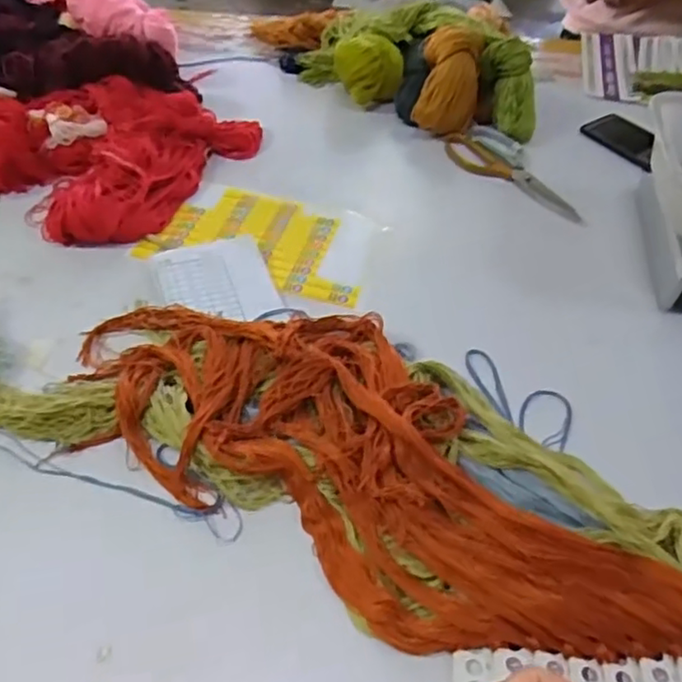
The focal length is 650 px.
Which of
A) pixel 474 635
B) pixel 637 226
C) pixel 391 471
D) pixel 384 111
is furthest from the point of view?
pixel 384 111

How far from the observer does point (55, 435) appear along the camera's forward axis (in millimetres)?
536

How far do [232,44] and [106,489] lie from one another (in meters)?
0.80

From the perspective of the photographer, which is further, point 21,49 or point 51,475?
point 21,49

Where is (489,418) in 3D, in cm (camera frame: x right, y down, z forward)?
(13.0, 6.7, 56.4)

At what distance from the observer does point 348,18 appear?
100.5 cm

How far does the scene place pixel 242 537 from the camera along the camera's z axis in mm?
493

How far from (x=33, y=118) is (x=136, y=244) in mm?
214

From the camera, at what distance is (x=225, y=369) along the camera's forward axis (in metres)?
0.57

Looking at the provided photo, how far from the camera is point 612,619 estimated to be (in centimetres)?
44.6

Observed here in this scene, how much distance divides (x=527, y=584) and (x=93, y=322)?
0.45 m

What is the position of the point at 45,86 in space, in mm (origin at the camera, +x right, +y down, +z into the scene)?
(-369, -318, 809)

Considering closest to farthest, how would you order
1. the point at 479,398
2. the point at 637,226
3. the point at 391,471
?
the point at 391,471 → the point at 479,398 → the point at 637,226

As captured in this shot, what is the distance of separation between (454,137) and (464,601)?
631 millimetres

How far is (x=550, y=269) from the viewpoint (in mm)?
783

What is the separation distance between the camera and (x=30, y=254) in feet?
2.28

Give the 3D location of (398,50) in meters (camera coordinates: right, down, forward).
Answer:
(0.081, -0.411, 0.917)

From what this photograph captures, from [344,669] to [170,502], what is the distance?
0.18 metres

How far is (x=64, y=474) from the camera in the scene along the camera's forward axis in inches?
20.45

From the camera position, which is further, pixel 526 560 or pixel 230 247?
pixel 230 247

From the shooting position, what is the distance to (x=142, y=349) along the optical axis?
0.58 meters

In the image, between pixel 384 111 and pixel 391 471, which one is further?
pixel 384 111

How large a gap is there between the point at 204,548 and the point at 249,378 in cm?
14.8
